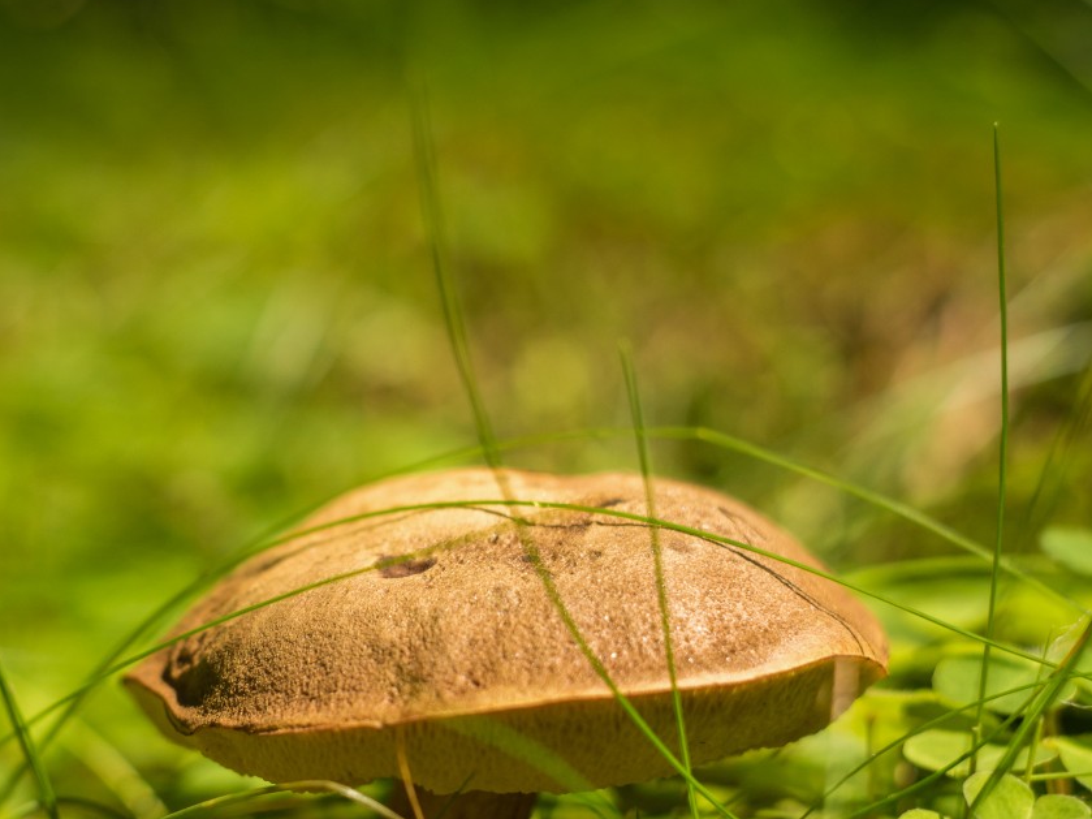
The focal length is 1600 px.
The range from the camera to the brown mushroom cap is 160mm.
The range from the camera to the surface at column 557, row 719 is 158mm.
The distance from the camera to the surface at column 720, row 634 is 162mm.
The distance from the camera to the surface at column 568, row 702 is 155mm.
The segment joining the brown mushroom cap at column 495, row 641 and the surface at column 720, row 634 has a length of 23mm.
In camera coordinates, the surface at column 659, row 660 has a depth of 159mm.
